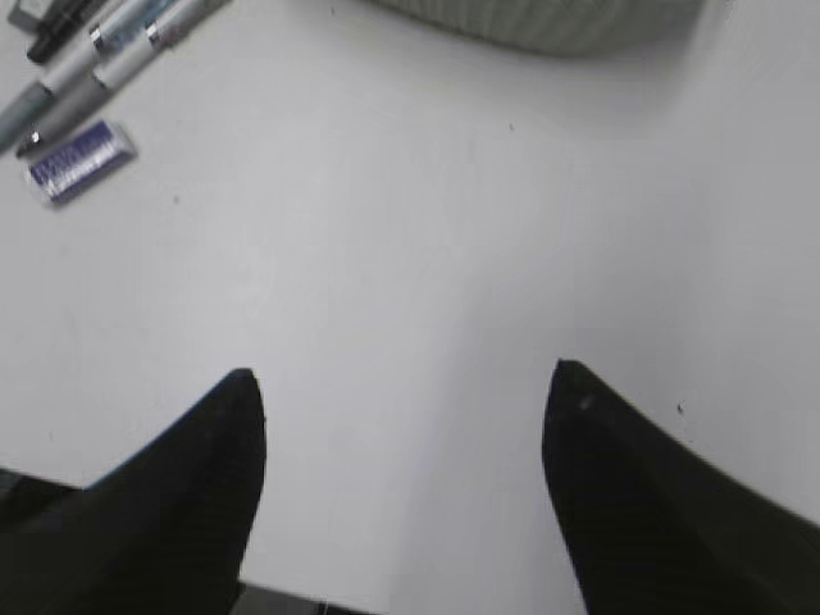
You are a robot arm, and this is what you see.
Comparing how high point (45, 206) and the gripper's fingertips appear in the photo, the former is higher.
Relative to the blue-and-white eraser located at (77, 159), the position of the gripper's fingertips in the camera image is lower.
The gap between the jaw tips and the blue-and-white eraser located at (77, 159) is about 0.24 m.
